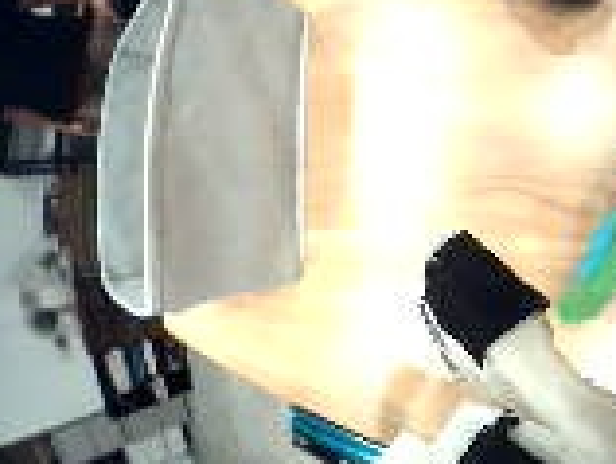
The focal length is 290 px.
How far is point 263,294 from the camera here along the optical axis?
383mm

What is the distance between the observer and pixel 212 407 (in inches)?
89.96

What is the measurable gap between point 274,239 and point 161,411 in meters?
3.027

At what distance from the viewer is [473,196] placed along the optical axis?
202 mm

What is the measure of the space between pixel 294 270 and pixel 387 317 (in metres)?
0.116

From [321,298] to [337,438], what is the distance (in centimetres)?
25.8

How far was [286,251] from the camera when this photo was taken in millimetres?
311

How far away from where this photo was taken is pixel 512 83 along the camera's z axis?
0.581 feet

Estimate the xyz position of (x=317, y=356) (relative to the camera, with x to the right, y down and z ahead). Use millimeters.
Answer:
(8, 143, 321)

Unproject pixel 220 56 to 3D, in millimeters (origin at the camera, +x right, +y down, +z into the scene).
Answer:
(-81, -157, 246)

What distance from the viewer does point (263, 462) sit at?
6.005 ft

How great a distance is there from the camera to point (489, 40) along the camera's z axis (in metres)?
0.186

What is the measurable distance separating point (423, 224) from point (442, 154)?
6.0 cm

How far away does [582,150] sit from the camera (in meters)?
0.146

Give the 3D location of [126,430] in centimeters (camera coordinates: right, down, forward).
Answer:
(-174.5, 168.9, 210.1)

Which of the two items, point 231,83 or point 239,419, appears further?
point 239,419

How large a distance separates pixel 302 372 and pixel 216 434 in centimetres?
274.2

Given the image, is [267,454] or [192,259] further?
[267,454]

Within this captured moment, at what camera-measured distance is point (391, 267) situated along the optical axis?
254mm

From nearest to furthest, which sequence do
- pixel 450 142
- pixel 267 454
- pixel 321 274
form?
pixel 450 142, pixel 321 274, pixel 267 454

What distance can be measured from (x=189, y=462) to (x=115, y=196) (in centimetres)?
362.7

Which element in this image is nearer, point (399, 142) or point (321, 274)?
point (399, 142)

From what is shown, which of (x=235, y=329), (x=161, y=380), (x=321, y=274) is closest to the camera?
(x=321, y=274)
